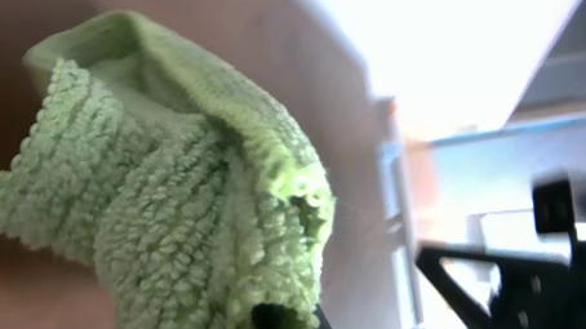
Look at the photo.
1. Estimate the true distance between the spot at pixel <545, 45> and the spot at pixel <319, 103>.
672 mm.
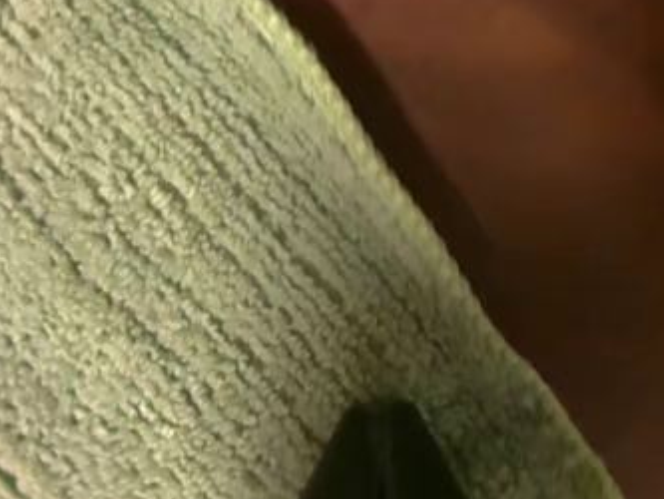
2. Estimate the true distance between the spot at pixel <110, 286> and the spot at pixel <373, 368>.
40 mm.
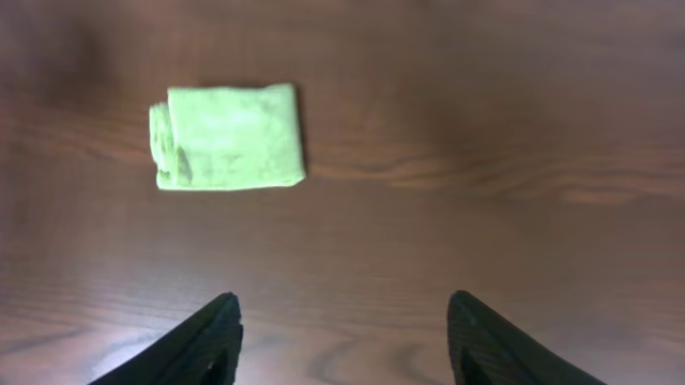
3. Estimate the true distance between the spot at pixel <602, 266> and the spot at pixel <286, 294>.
398 mm.
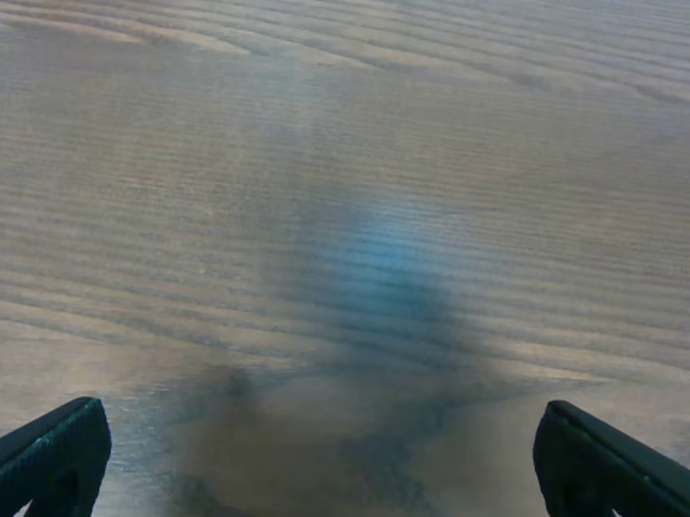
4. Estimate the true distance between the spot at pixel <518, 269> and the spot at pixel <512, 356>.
44 mm.
